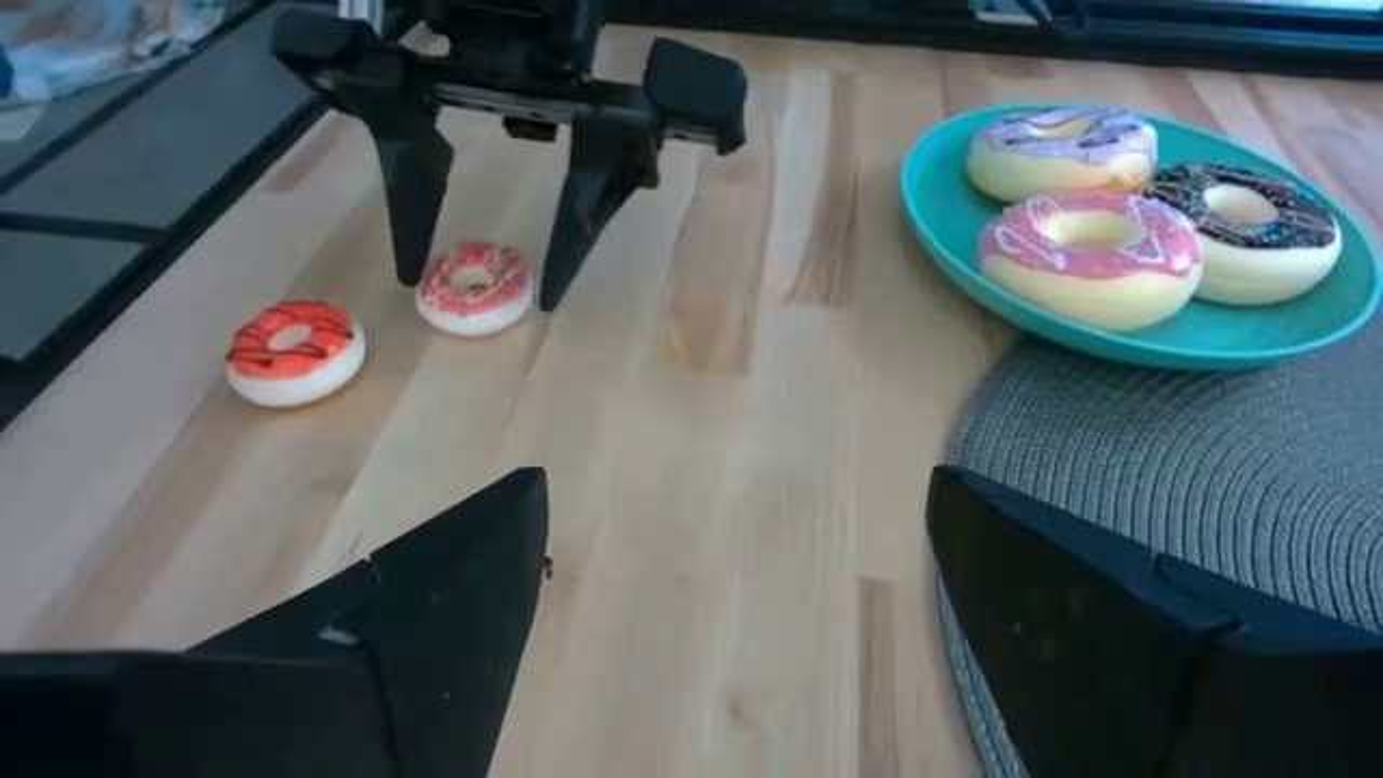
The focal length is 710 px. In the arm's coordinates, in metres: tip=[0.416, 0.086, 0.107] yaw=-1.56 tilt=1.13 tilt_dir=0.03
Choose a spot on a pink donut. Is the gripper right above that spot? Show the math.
Pink donut: at (478, 279)
Where the gripper would land: (742, 746)
Offset right in the image ≈ -0.102 m
Offset up in the image ≈ 0.178 m
Image right, in the arm's axes = (cos(yaw), sin(yaw)) = (cos(-1.56), sin(-1.56)) = (0.011, -1.000)
Image up, in the arm's axes = (-sin(yaw), cos(yaw)) = (1.000, 0.011)
Move = offset right * image right + offset up * image up = -0.102 * (0.011, -1.000) + 0.178 * (1.000, 0.011) = (0.177, 0.104) m
Goal = tip + move = (0.416, 0.086) + (0.177, 0.104) = (0.593, 0.190) m
Distance to move = sqrt(0.177^2 + 0.104^2) = 0.205 m
Lined up (within 0.02 m)? 0.205 >= 0.02, so no
